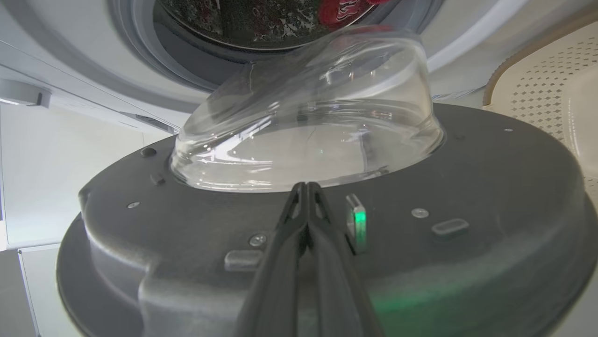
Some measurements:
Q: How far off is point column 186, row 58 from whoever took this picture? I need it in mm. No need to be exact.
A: 305
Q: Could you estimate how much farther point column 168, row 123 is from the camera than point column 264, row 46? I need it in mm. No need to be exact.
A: 58
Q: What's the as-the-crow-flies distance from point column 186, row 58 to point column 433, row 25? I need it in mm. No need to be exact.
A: 317
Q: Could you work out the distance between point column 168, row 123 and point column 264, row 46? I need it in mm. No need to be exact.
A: 224
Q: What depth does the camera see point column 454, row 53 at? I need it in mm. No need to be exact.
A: 305
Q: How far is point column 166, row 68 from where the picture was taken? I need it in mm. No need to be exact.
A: 290
